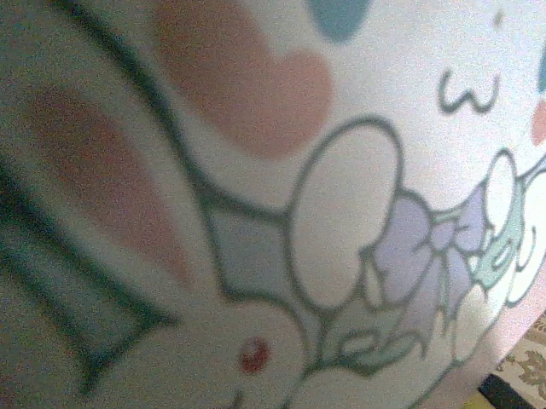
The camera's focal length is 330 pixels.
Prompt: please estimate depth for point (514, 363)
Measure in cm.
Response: 47 cm

